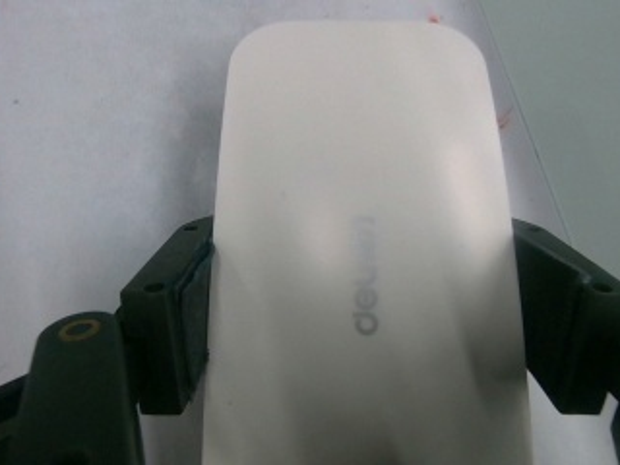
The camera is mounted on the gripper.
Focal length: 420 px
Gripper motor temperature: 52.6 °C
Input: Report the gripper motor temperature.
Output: 52.6 °C
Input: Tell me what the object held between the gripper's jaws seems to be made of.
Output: It seems to be made of smooth, hard plastic.
Input: the depth at pixel <136, 150>? Answer in mm.
Output: 112
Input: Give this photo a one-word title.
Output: Grasped
Input: distance pixel <473, 270> and the white rounded eraser block at pixel <363, 281>
Answer in mm.
Output: 21
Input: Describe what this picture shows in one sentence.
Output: A dark two-jawed gripper holds a white, rounded rectangular object with faint grey lettering above a pale surface.
